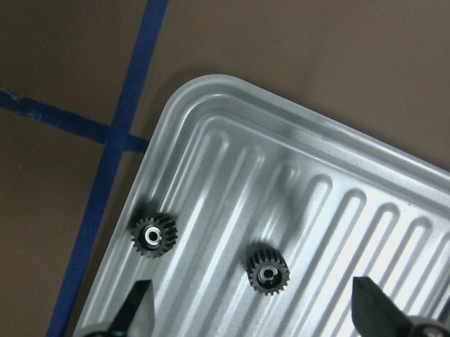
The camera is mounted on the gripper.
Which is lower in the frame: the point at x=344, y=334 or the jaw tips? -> the point at x=344, y=334
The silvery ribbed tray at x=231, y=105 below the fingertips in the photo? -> no
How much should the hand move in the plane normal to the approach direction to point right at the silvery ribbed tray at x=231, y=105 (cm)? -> 0.9 to the left, then 8.9 up
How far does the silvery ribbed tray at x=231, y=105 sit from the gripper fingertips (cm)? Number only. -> 9.1
